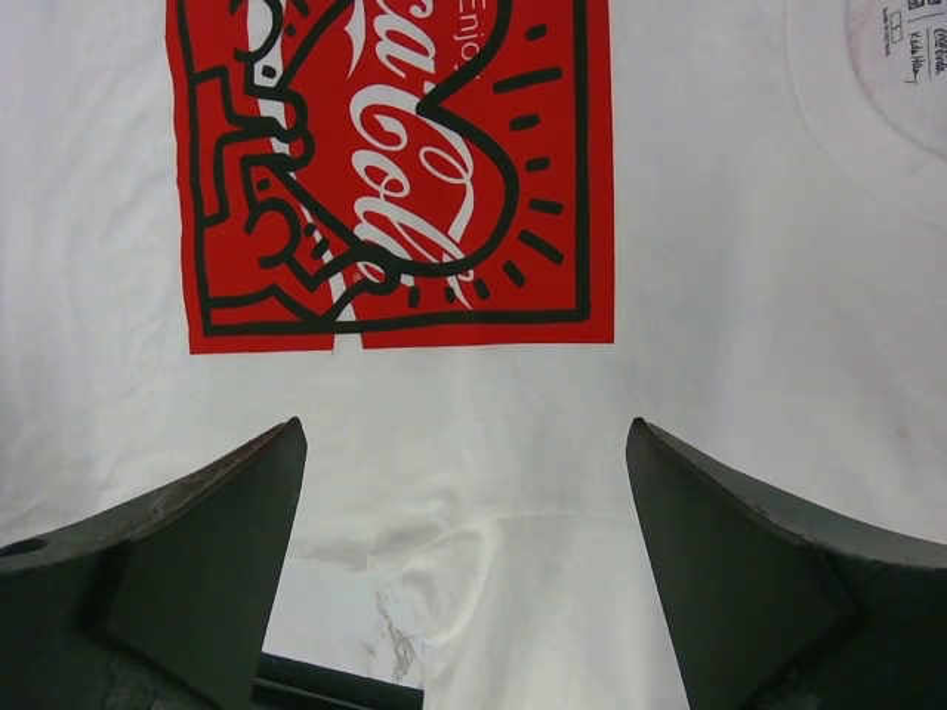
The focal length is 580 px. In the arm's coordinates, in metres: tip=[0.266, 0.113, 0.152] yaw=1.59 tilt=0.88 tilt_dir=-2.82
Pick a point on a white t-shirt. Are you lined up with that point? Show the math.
White t-shirt: at (780, 156)
Where the gripper would land, going straight down: (562, 388)
Gap right in the picture ≈ 0.094 m
Gap up in the picture ≈ 0.102 m
Picture right, in the arm's axes = (cos(yaw), sin(yaw)) = (cos(1.59), sin(1.59)) = (-0.019, 1.000)
Picture up, in the arm's axes = (-sin(yaw), cos(yaw)) = (-1.000, -0.019)
Move = gap right * picture right + gap up * picture up = 0.094 * (-0.019, 1.000) + 0.102 * (-1.000, -0.019) = (-0.104, 0.092) m
Target = tip + move = (0.266, 0.113) + (-0.104, 0.092) = (0.162, 0.205) m
Length of the move = sqrt((-0.104)^2 + 0.092^2) = 0.139 m
Lined up (within 0.02 m)? 0.139 >= 0.02, so no
